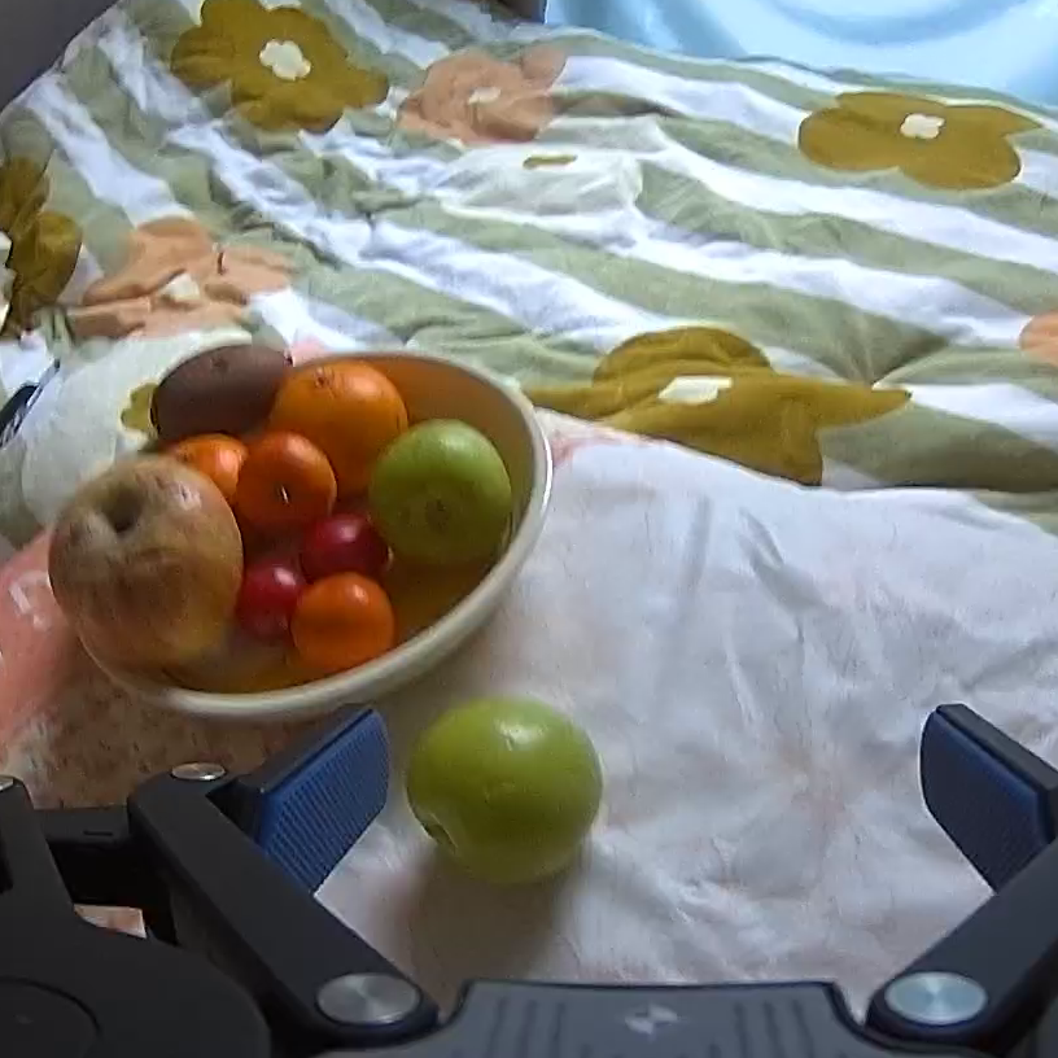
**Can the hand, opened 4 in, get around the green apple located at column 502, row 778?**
Yes

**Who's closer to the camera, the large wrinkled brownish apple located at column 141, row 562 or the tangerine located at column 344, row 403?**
It looks like the large wrinkled brownish apple is nearer.

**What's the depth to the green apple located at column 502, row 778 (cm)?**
Estimated at 25.0 cm.

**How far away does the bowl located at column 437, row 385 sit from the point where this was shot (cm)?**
About 42.1 cm from the camera.

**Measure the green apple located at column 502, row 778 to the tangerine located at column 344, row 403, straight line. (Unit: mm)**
~188 mm

